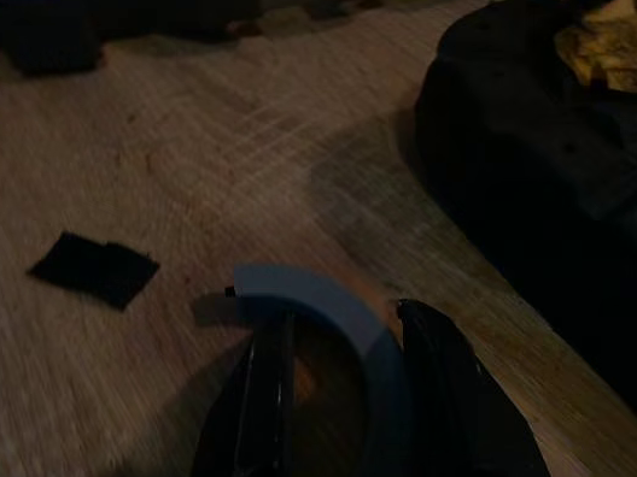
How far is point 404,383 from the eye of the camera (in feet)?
0.31

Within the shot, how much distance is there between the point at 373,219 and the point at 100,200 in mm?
80

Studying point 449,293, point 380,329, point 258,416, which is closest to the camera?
point 258,416

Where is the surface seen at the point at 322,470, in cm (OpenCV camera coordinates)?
(0.1, 4.8, 10.0)

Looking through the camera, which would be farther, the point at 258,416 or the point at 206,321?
the point at 206,321

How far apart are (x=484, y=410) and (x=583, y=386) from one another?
5.4 cm

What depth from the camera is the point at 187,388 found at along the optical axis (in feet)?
0.33

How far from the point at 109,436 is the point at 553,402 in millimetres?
98

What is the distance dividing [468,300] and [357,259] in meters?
0.03

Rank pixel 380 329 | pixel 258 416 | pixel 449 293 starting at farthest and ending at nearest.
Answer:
1. pixel 449 293
2. pixel 380 329
3. pixel 258 416

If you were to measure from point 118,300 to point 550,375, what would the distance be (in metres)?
0.10

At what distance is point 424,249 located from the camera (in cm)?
13.8

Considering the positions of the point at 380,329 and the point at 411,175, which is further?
the point at 411,175

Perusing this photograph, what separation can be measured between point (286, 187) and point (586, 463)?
0.340 feet

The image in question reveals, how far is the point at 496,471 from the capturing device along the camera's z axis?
66 millimetres

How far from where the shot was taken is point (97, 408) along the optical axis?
105 mm

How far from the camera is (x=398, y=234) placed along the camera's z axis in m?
0.14

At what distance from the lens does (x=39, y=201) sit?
0.464 ft

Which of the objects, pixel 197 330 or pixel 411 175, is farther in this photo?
pixel 411 175

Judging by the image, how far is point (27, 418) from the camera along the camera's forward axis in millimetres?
102

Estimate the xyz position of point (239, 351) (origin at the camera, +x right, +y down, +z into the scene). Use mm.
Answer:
(-18, 25, 109)

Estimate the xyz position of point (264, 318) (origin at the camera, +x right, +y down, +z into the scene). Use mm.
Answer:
(-12, 18, 109)

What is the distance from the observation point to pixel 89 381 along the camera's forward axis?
109mm
